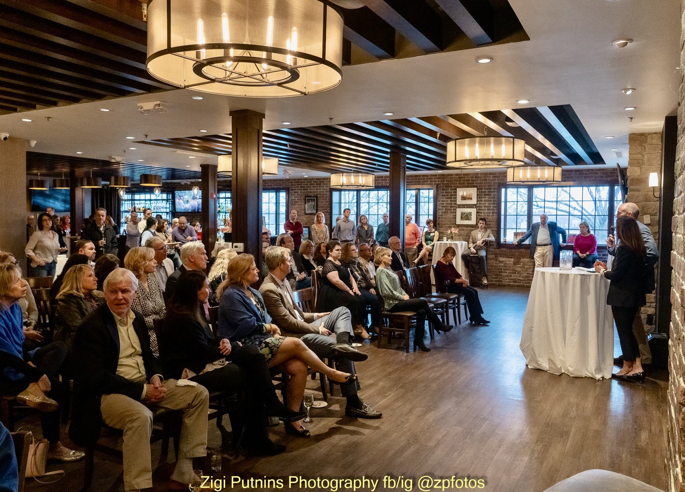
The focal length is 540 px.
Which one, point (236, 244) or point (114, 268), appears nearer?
point (114, 268)

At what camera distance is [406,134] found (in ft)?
27.6

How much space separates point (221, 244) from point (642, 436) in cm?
514

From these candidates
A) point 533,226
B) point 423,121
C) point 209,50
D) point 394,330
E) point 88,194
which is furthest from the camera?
point 88,194

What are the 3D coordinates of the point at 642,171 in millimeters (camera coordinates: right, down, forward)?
(4144, -1038, 7473)

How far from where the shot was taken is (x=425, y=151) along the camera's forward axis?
10.2 metres

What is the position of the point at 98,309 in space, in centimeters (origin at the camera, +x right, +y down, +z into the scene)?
(-132, 34, 291)

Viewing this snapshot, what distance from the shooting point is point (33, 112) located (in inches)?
270

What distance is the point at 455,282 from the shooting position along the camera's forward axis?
7.93m

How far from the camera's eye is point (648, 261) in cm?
510

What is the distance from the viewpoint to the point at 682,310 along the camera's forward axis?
200 centimetres

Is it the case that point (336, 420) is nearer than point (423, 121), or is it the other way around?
point (336, 420)

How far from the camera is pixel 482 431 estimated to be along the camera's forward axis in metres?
3.87

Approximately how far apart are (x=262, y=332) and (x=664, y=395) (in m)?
3.60

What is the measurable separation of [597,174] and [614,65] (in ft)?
30.8

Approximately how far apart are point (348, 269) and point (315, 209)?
10.8 meters

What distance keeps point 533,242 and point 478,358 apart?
7.38m

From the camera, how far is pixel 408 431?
3.87 m

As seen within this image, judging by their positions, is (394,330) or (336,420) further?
(394,330)

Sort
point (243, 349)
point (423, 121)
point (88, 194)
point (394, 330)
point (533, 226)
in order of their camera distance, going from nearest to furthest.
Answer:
point (243, 349) < point (394, 330) < point (423, 121) < point (533, 226) < point (88, 194)

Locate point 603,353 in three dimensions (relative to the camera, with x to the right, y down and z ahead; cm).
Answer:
(253, 104, 523)

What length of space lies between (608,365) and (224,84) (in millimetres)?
4432

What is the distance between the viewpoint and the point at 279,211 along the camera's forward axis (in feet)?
59.8
